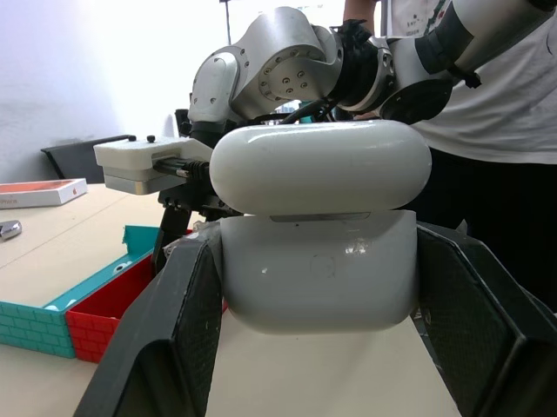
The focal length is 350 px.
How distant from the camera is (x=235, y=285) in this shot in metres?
0.087

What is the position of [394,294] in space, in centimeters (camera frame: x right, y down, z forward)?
(2.8, 2.0, 8.1)

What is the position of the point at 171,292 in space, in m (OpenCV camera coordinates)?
(-0.020, 0.015, 0.065)

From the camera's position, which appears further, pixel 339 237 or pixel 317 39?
pixel 317 39

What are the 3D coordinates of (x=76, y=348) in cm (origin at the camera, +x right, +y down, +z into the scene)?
(-13.3, 9.2, 22.7)

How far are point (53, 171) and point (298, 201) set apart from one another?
1205 millimetres

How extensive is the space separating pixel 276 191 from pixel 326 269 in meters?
0.023

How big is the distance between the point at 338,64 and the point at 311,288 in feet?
0.794

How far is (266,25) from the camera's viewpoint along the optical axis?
0.849ft

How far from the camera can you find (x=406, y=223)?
0.085m

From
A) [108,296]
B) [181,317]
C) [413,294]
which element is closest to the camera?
[181,317]

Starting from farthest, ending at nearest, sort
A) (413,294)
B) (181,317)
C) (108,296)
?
1. (108,296)
2. (413,294)
3. (181,317)

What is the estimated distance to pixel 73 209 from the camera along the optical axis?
619 mm

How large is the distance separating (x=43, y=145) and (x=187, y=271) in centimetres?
119.4

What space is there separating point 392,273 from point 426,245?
0.011 metres

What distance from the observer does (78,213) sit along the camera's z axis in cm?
59.8

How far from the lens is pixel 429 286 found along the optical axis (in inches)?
3.23

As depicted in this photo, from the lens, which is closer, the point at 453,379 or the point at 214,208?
the point at 453,379

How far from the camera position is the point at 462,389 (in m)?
0.068

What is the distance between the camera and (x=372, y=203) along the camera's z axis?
78 millimetres

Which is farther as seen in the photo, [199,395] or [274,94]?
[274,94]

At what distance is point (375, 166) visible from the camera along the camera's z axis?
73mm

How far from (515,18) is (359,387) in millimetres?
275
